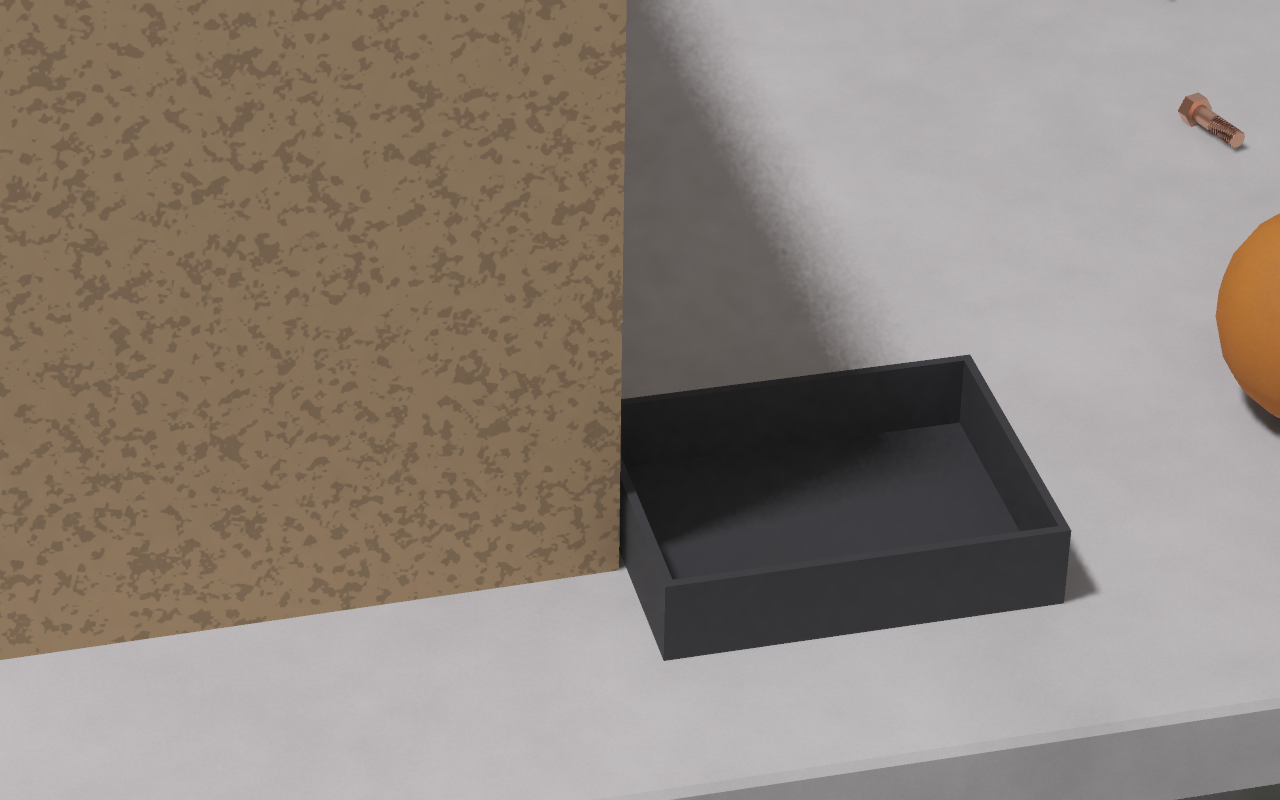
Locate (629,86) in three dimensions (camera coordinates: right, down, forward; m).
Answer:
(-0.003, -0.104, 1.199)

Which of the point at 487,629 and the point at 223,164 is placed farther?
the point at 487,629

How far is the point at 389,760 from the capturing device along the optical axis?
91.5 cm

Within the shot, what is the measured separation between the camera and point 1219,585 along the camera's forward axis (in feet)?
3.213

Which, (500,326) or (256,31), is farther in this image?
(500,326)

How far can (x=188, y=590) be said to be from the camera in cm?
94.8

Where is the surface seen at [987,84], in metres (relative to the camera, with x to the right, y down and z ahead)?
(0.115, -0.105, 1.203)

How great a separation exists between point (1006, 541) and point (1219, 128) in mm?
264

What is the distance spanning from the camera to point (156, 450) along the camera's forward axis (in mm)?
921

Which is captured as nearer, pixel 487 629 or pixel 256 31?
pixel 256 31

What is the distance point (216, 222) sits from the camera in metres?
0.888

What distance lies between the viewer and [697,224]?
1.128 m

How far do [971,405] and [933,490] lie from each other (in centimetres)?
3.0

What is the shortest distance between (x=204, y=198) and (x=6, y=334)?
0.197 feet

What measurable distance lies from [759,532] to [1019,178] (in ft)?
0.701

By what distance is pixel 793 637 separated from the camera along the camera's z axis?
3.134 ft

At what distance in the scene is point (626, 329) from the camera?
1.079 m
